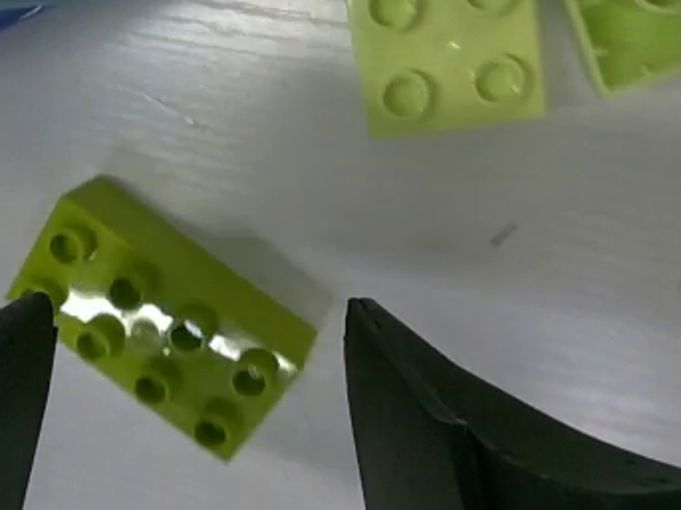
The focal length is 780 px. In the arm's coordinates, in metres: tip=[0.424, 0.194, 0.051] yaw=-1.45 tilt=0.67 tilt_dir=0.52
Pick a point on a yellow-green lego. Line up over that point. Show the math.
Yellow-green lego: pixel (153, 310)
Going straight down, the gripper lands at: (235, 272)
Error right in the picture ~ -0.015 m
Error up in the picture ~ -0.006 m
Picture right, in the arm's axes = (cos(yaw), sin(yaw)) = (cos(-1.45), sin(-1.45)) = (0.121, -0.993)
Picture up, in the arm's axes = (-sin(yaw), cos(yaw)) = (0.993, 0.121)
Move = error right * picture right + error up * picture up = -0.015 * (0.121, -0.993) + (-0.006) * (0.993, 0.121) = (-0.008, 0.014) m
New position = tip + move = (0.424, 0.194) + (-0.008, 0.014) = (0.416, 0.208) m
Length of the move = sqrt((-0.008)**2 + 0.014**2) = 0.016 m
Lined up already (within 0.02 m)? 0.016 < 0.02, so yes
